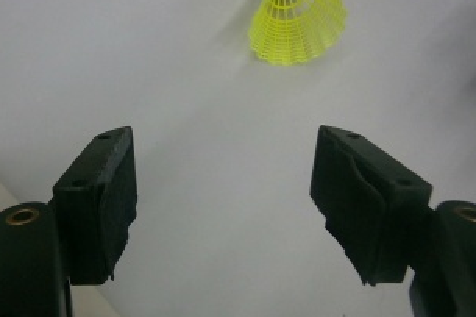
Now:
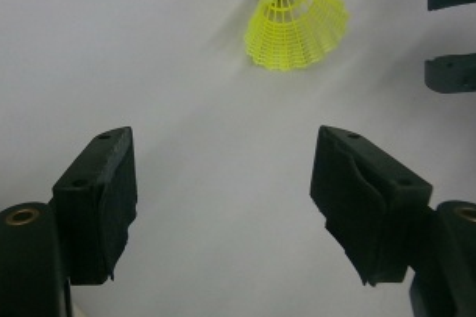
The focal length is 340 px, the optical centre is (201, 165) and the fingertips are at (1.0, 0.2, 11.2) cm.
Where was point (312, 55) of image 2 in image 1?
[313, 50]
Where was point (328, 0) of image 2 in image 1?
out of view
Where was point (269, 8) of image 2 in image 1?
[272, 6]
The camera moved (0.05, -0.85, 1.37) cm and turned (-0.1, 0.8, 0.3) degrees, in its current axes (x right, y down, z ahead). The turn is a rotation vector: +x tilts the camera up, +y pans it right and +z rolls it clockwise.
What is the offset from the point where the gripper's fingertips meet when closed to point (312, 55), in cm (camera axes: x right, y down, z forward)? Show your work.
Match in image 1: (313, 50)
Lens distortion: small
Corrected for the turn = (313, 50) rotated by (0.1, -0.8, -0.3) degrees = (307, 49)
Shift in y = 49 - 55 = -6 px, too small to triangulate
Depth by eye: about 24.2 cm
Right of the camera = (x - centre x) * depth / focal length = (312 - 201) * 24.2 / 340 = 7.9 cm
Down from the camera = (y - centre y) * depth / focal length = (55 - 165) * 24.2 / 340 = -7.8 cm
From the fingertips = (right, down, depth) - fingertips = (7.9, -7.8, 24.2) - (1.0, 0.2, 11.2) = (6.9, -8.0, 13.0) cm
Between the fingers? no
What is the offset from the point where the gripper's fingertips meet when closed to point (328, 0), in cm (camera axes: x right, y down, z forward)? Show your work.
Match in image 1: out of view, so can't triangulate
Depth by eye: about 21.0 cm
Right of the camera = (x - centre x) * depth / focal length = (328 - 201) * 21.0 / 340 = 7.8 cm
Down from the camera = (y - centre y) * depth / focal length = (0 - 165) * 21.0 / 340 = -10.2 cm
From the fingertips = (right, down, depth) - fingertips = (7.8, -10.2, 21.0) - (1.0, 0.2, 11.2) = (6.8, -10.4, 9.8) cm
Between the fingers? no
